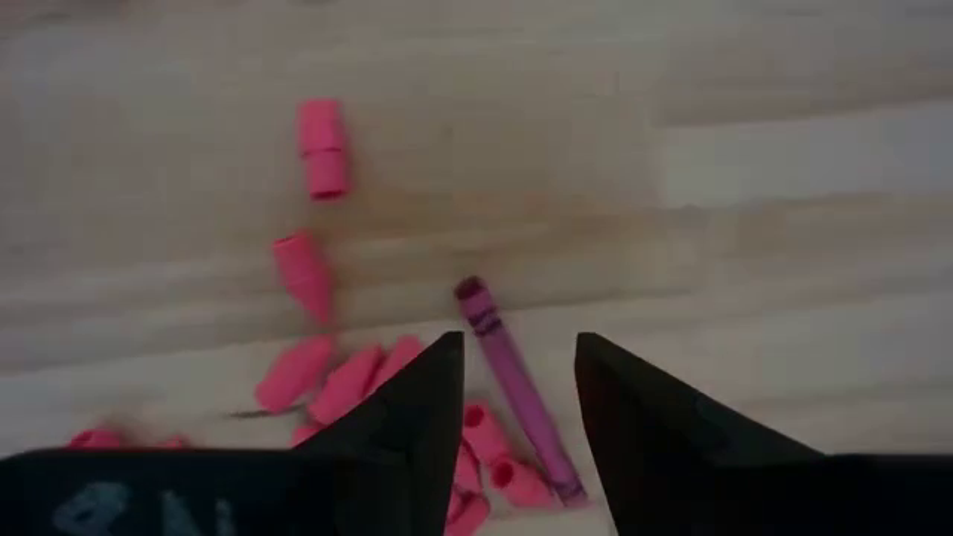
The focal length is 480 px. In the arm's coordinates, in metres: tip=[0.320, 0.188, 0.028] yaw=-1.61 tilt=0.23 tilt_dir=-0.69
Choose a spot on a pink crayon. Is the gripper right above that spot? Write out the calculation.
Pink crayon: pixel (478, 305)
Going straight down, the gripper lands at: (501, 322)
Offset right in the image ≈ -0.006 m
Offset up in the image ≈ 0.005 m
Image right, in the arm's axes = (cos(yaw), sin(yaw)) = (cos(-1.61), sin(-1.61)) = (-0.039, -0.999)
Image up, in the arm's axes = (-sin(yaw), cos(yaw)) = (0.999, -0.039)
Move = offset right × image right + offset up × image up = -0.006 × (-0.039, -0.999) + 0.005 × (0.999, -0.039) = (0.005, 0.006) m
New position = tip + move = (0.320, 0.188) + (0.005, 0.006) = (0.325, 0.194) m
Distance to move = √(0.005² + 0.006²) = 0.008 m
Lined up (within 0.02 m)? 0.008 < 0.02, so yes
